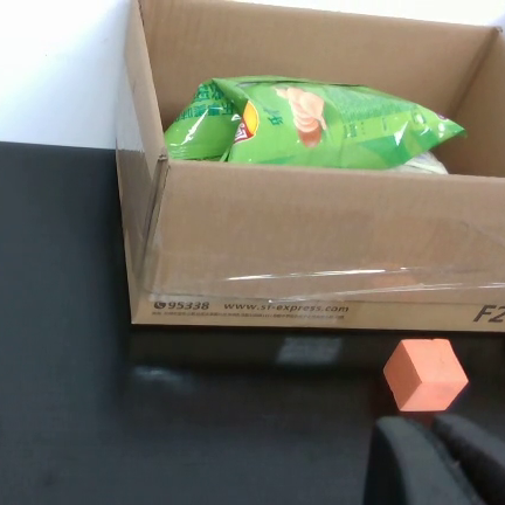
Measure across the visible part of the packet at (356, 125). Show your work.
Actual span ≈ 20.9 cm
Endpoints: (180, 115), (462, 131)
Span in the image = √((462 − 180)² + (131 − 115)²) = 282 px
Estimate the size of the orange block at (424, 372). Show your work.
Actual span ≈ 5.0 cm
Endpoints: (424, 341), (426, 411)
Span in the image = √((426 − 424)² + (411 − 341)²) = 70 px
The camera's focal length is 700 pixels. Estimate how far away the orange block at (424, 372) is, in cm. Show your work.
Depth = focal length × actual span ÷ span in the image = 700 × 5.0 ÷ 70 = 50.0 cm
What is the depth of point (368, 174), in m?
0.426
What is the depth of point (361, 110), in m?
0.492
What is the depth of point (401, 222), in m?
0.457
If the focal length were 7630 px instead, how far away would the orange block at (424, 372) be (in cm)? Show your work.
Depth = focal length × actual span ÷ span in the image = 7630 × 5.0 ÷ 70 = 545.0 cm
